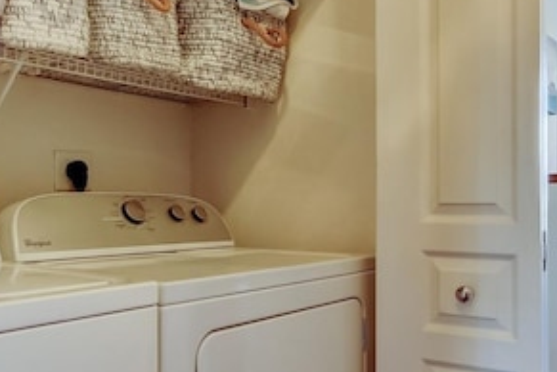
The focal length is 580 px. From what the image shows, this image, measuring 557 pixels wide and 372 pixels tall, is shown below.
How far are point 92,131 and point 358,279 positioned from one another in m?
0.91

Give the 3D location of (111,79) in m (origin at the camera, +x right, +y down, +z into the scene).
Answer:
(-0.44, -0.28, 1.52)

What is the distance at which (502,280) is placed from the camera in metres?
1.28

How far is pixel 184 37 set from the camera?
5.11ft

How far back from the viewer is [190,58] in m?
1.54

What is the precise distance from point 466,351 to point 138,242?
838 millimetres

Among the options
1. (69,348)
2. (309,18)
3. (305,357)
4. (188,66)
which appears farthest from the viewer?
(309,18)

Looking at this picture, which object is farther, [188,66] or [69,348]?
[188,66]

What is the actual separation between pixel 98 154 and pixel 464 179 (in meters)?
1.06

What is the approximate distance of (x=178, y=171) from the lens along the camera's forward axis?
203 cm

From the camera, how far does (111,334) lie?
2.85 feet

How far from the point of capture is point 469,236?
4.31ft

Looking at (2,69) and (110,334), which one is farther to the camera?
(2,69)

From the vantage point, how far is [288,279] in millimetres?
1203

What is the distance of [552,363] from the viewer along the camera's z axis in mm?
3062

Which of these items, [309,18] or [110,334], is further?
[309,18]

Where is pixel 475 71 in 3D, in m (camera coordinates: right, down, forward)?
(0.43, -0.25, 1.32)

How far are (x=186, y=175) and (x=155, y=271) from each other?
3.17ft

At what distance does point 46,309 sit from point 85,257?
1.90 feet

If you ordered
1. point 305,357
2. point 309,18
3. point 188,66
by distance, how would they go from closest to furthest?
point 305,357 → point 188,66 → point 309,18

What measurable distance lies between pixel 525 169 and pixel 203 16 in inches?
34.7

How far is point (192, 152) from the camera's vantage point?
207 centimetres

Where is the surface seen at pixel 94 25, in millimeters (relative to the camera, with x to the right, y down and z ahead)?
(-424, -366, 1327)
